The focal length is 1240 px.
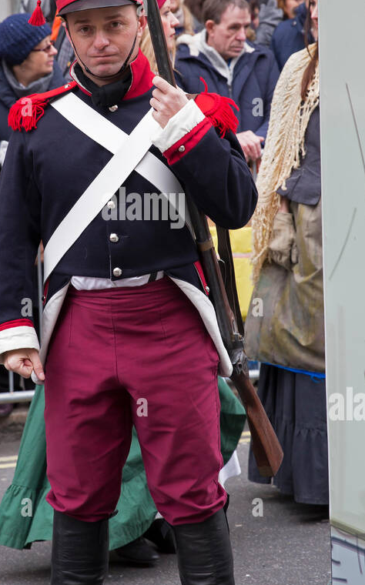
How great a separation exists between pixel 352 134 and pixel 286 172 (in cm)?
238

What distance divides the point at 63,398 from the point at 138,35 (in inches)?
39.2

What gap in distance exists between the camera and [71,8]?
10.2 ft

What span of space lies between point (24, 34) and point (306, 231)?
6.45 ft

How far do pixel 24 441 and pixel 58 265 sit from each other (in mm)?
1323

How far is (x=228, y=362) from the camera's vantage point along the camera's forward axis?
3450 mm

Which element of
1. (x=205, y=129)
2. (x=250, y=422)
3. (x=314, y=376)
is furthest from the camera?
(x=314, y=376)

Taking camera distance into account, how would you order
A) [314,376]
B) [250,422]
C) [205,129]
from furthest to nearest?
[314,376]
[250,422]
[205,129]

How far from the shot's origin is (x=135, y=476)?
447 centimetres

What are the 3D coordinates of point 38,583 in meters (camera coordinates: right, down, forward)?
(-0.51, 1.04, 4.45)

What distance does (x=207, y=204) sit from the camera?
10.4 ft

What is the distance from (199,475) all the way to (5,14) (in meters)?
8.65

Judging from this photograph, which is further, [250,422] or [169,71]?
[250,422]

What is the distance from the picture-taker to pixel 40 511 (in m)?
4.36

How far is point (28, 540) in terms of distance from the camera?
4.37 m

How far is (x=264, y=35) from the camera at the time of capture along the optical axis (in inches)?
346

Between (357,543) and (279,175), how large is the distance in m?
2.50

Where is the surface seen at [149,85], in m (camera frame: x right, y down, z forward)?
(-0.09, -0.56, 3.35)

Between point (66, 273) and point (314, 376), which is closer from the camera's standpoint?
point (66, 273)

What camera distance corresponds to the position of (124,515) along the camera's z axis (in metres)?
4.40

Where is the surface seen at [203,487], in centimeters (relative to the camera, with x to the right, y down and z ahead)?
(6, 52, 334)

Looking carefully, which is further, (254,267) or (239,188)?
(254,267)

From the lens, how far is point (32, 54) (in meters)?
6.13
